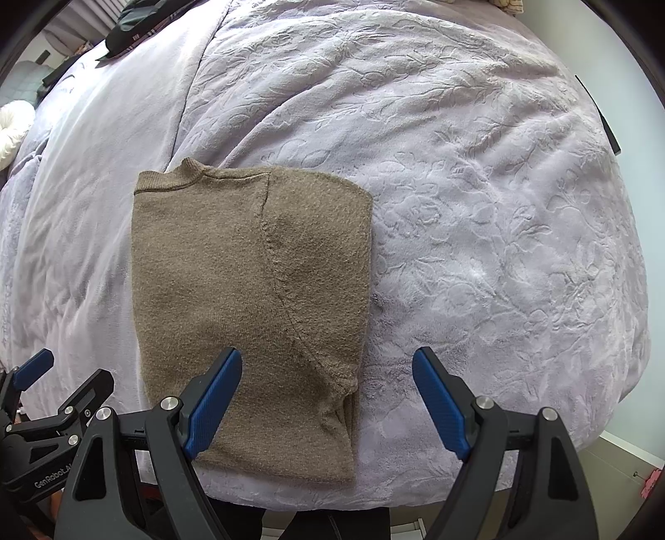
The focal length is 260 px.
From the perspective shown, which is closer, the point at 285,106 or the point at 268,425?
the point at 268,425

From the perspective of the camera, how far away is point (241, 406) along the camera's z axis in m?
0.175

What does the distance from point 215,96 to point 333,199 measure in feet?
0.780

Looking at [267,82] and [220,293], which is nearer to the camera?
[220,293]

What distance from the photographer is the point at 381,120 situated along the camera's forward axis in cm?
22.1

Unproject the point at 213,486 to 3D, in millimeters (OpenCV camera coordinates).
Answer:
(-119, 213, 182)

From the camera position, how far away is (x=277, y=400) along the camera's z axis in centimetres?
17.6

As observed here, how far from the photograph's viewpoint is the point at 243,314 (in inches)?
7.02

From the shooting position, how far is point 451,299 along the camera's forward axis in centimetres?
19.8

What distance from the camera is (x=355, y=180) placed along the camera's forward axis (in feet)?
0.728

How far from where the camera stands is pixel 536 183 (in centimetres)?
19.8

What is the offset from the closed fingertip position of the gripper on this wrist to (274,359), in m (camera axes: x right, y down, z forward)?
(-0.039, 0.019, 0.046)

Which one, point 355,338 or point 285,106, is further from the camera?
point 285,106

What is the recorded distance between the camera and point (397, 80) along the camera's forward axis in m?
0.215

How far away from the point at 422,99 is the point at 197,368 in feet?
1.126

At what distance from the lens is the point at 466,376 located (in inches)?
7.41

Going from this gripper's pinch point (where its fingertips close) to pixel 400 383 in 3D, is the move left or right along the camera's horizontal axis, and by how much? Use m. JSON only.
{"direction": "right", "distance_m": 0.059}

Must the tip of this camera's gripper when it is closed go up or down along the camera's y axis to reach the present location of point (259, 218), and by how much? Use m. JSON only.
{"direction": "up", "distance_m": 0.087}

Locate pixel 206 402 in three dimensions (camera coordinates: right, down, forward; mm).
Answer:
(-45, 45, 80)

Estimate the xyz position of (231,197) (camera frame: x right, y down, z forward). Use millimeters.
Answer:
(-87, -76, 209)

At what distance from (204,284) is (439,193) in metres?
0.220

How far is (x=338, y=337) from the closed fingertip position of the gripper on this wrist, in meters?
0.038

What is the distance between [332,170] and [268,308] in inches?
5.54

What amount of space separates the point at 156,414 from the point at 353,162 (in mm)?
243
